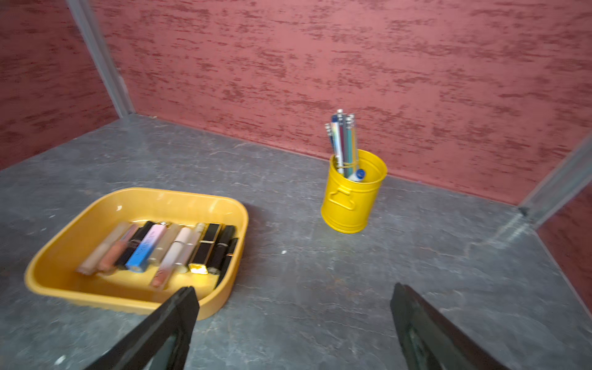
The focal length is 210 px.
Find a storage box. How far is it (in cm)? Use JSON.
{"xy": [122, 290], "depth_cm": 29.1}
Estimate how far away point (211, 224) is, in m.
0.354
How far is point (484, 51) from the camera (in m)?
0.372
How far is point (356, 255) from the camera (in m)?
0.355
